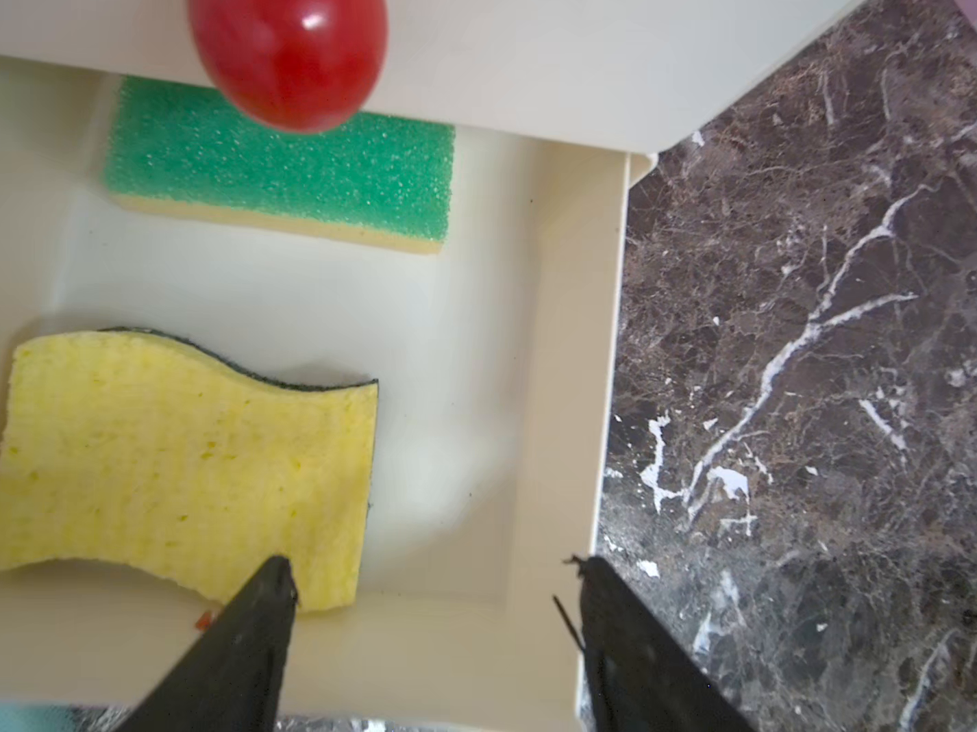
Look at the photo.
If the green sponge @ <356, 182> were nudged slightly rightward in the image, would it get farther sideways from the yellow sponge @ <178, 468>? Yes.
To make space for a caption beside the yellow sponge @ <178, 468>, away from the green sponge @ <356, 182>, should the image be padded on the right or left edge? Left.
